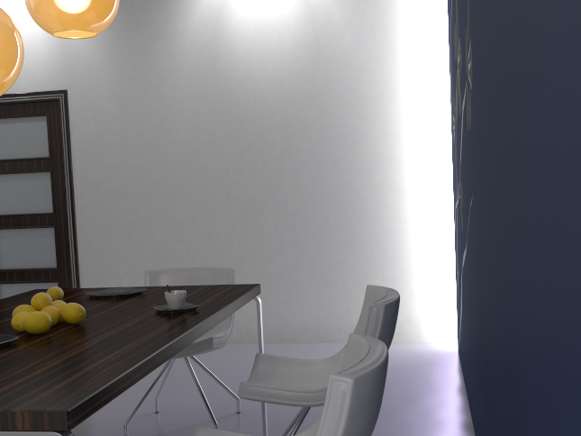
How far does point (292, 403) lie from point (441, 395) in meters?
1.86

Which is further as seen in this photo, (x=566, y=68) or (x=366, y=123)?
(x=366, y=123)

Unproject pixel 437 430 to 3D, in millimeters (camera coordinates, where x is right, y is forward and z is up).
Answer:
(720, 3894, -1041)

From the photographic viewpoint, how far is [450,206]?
592 cm

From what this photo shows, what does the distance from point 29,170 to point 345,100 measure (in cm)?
261

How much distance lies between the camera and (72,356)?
88.2 inches

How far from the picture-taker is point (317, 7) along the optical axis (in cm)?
600

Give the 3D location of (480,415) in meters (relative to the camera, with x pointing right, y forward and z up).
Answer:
(0.79, 3.32, -0.83)

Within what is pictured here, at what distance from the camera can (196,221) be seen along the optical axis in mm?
6242

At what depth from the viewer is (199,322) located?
8.86ft

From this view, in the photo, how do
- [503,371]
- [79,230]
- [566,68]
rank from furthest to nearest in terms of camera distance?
[79,230]
[503,371]
[566,68]

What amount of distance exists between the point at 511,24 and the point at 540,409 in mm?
840

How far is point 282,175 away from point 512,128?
4335 mm

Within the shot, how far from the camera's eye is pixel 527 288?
1.64 m

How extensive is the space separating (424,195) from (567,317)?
15.8ft

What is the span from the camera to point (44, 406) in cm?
172

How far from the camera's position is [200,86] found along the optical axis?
618cm

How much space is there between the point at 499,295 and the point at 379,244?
3.74 meters

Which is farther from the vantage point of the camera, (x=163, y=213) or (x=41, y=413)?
(x=163, y=213)

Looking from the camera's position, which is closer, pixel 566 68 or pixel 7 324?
pixel 566 68

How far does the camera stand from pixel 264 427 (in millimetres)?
3685

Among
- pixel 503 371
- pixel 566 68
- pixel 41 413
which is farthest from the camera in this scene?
pixel 503 371

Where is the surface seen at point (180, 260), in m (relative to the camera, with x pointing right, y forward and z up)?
(-0.87, 6.28, -0.34)
